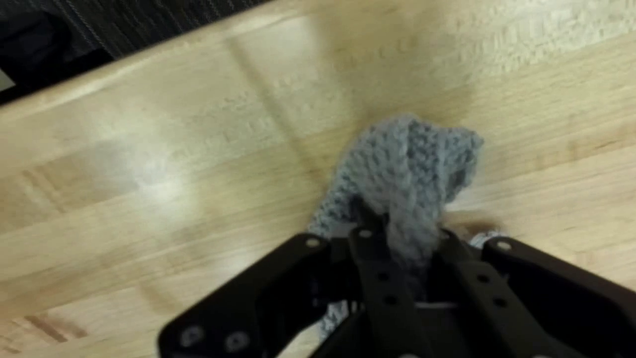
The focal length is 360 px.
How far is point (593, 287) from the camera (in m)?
0.100
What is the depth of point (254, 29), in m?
0.135
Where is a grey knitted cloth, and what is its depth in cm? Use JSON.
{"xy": [409, 160], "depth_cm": 13.3}
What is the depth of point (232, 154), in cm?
16.0
